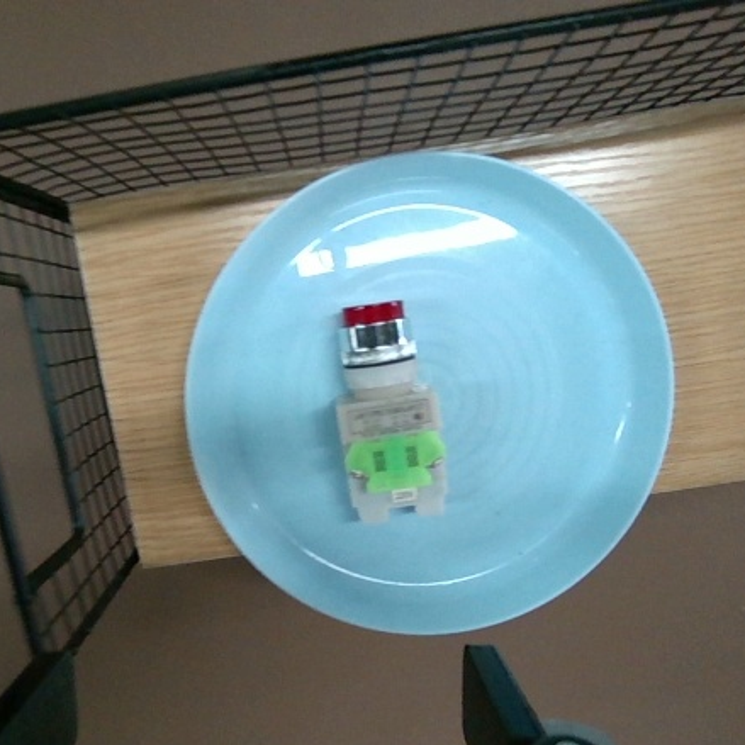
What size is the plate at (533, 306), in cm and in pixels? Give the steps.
Physical size ≈ 18.1 cm
Edges: (185, 393), (672, 393)
Size in the image = 672 - 185 = 487 px
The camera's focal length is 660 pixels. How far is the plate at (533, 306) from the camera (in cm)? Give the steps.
Depth = focal length × physical size / size in the image = 660 × 18.1 / 487 = 24.5 cm
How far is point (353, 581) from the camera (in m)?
0.269
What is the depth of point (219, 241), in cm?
25.1
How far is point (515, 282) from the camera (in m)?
0.248
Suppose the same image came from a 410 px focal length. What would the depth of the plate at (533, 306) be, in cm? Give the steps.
Depth = focal length × physical size / size in the image = 410 × 18.1 / 487 = 15.2 cm
